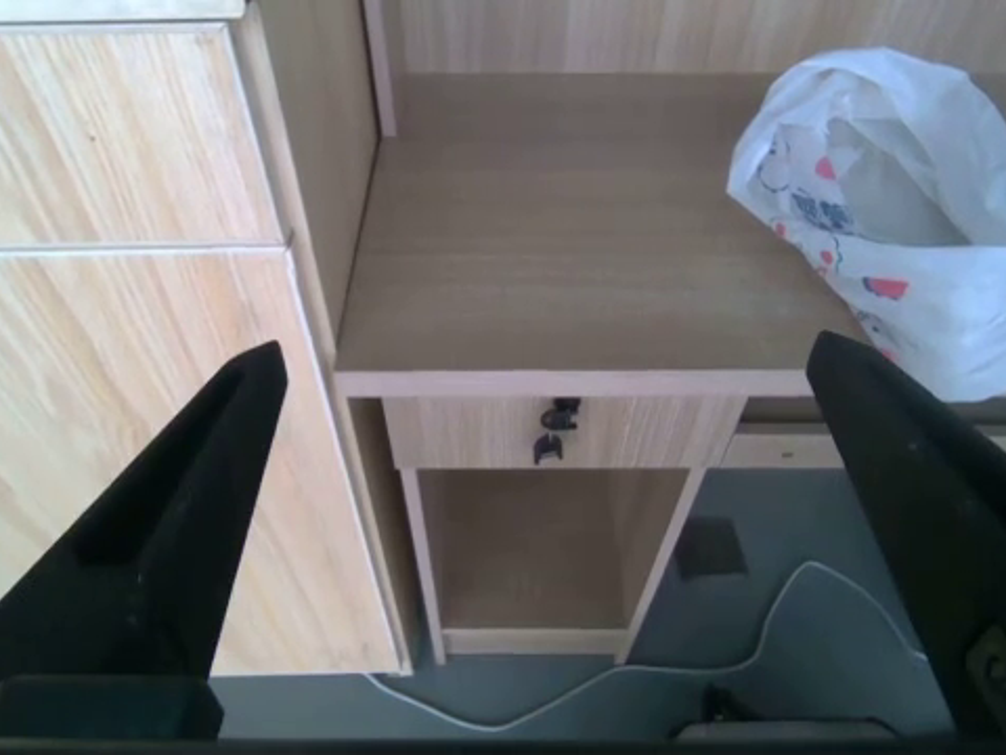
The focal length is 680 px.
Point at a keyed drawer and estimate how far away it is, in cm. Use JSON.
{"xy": [453, 433], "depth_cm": 57.8}
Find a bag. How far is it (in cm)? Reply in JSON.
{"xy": [883, 175], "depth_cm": 65.3}
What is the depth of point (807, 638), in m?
1.095
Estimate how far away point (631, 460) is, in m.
0.617
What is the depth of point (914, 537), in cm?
9.6
